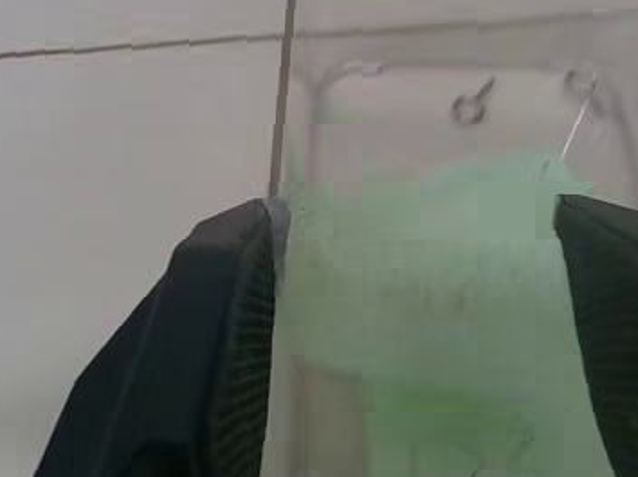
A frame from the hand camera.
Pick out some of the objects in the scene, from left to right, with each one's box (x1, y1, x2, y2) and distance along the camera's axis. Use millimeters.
- small metal screw eye: [451, 76, 496, 128]; 233 mm
- small metal screw eye: [564, 68, 597, 97]; 236 mm

